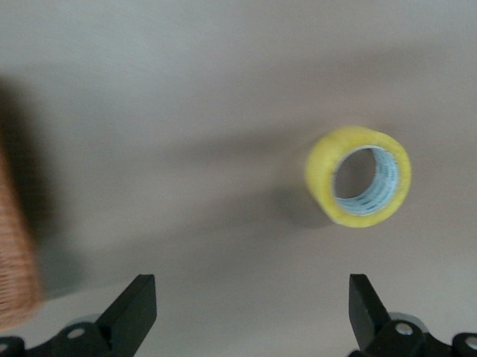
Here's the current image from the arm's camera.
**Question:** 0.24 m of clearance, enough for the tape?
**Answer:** Yes.

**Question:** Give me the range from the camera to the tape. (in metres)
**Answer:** 0.358 m.

